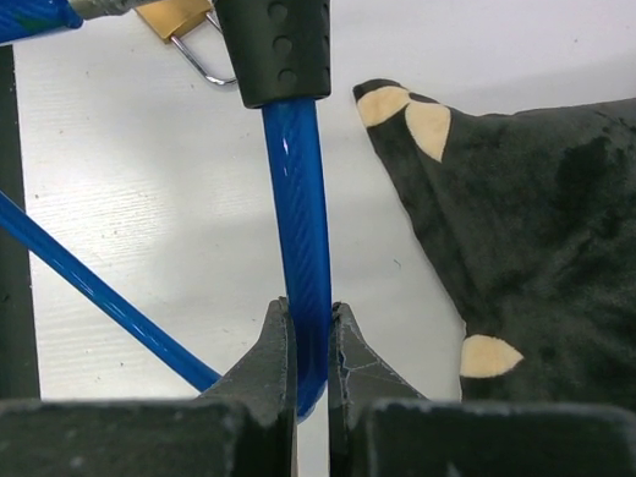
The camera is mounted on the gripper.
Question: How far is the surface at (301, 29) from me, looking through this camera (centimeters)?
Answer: 9.6 cm from the camera.

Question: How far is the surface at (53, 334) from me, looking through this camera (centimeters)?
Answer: 37.9 cm from the camera.

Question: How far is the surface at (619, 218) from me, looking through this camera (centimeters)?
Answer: 29.0 cm from the camera.

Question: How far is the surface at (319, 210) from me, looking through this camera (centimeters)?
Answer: 11.1 cm from the camera.

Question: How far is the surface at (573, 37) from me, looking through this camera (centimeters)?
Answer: 51.1 cm from the camera.

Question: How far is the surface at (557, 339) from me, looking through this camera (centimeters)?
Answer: 31.0 cm from the camera.

